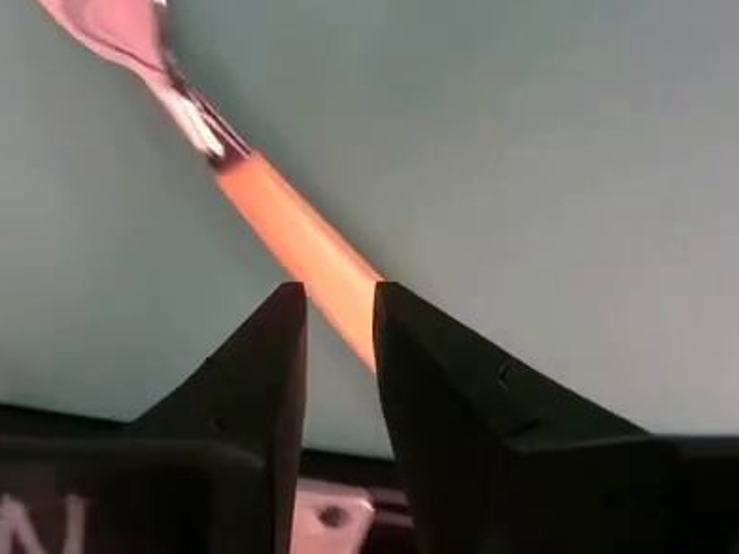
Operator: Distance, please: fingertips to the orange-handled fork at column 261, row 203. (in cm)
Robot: 4.1 cm
